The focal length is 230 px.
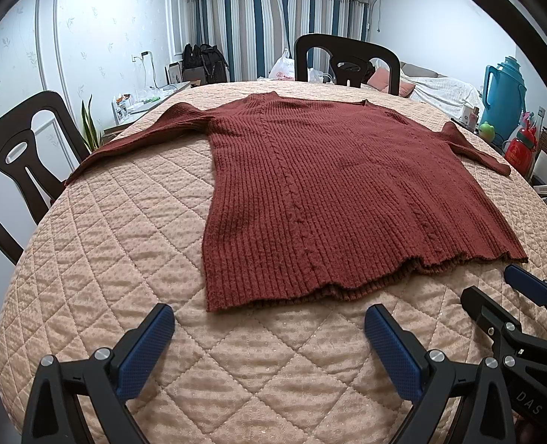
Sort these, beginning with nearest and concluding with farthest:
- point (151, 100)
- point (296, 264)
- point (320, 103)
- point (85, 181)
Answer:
point (296, 264), point (85, 181), point (320, 103), point (151, 100)

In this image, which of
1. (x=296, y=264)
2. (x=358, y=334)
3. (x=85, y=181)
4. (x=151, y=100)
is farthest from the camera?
(x=151, y=100)

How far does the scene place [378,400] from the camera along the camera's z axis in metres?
0.071

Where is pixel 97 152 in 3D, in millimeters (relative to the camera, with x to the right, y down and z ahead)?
(-219, -92, 217)

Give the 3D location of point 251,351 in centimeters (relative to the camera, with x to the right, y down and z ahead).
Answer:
(-1.0, 5.8, 9.2)

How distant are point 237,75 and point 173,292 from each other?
436.0 cm

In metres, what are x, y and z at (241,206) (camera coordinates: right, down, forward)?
(-0.021, -0.010, 0.150)

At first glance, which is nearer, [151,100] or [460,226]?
[460,226]

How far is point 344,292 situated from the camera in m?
0.111

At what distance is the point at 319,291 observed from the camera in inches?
4.42

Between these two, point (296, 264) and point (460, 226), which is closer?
point (296, 264)

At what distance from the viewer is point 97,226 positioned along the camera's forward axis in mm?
149

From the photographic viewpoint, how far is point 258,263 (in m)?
0.119

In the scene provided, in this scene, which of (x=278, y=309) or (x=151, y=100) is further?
(x=151, y=100)

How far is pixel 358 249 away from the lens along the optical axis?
0.124 metres

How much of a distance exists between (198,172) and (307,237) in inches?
4.82

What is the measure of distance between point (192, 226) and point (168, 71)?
136.07 inches

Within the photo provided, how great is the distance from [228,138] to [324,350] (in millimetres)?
221

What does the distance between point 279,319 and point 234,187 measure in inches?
3.98

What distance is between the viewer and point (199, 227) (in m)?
0.148

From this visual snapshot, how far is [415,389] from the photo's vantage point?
0.051 m

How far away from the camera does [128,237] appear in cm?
14.1

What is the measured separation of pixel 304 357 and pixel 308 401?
0.021m
